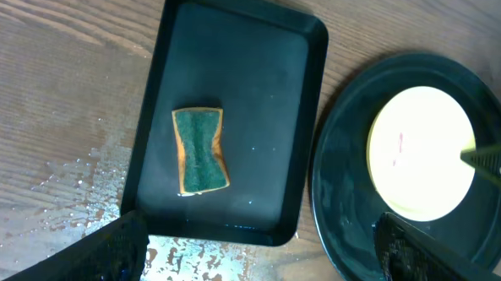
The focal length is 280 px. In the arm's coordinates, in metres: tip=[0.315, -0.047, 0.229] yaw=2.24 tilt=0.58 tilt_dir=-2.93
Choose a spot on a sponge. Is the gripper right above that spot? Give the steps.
Sponge: pixel (204, 178)
Where the gripper would land: (205, 171)
Offset right in the image ≈ -0.001 m
Offset up in the image ≈ -0.007 m
Image right, in the arm's axes = (cos(yaw), sin(yaw)) = (cos(2.24), sin(2.24)) = (-0.620, 0.784)
Image up, in the arm's axes = (-sin(yaw), cos(yaw)) = (-0.784, -0.620)
Move = offset right × image right + offset up × image up = -0.001 × (-0.620, 0.784) + (-0.007) × (-0.784, -0.620) = (0.006, 0.004) m
Goal = tip + move = (0.315, -0.047) + (0.006, 0.004) = (0.321, -0.043) m
Distance to move = √(0.006² + 0.004²) = 0.007 m
Lined up (within 0.02 m)? 0.007 < 0.02, so yes
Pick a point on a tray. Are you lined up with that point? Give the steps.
Tray: pixel (241, 48)
Where the gripper would land: (205, 171)
Offset right in the image ≈ 0.041 m
Offset up in the image ≈ 0.149 m
Image right, in the arm's axes = (cos(yaw), sin(yaw)) = (cos(2.24), sin(2.24)) = (-0.620, 0.784)
Image up, in the arm's axes = (-sin(yaw), cos(yaw)) = (-0.784, -0.620)
Move = offset right × image right + offset up × image up = 0.041 × (-0.620, 0.784) + 0.149 × (-0.784, -0.620) = (-0.142, -0.060) m
Goal = tip + move = (0.315, -0.047) + (-0.142, -0.060) = (0.173, -0.107) m
Distance to move = √((-0.142)² + (-0.060)²) = 0.154 m
Lined up (within 0.02 m)? 0.154 ≥ 0.02, so no
